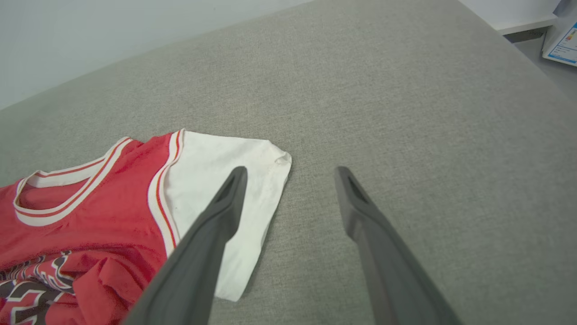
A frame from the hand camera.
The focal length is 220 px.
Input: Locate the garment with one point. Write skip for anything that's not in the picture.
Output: (89, 208)
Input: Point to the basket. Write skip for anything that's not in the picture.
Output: skip
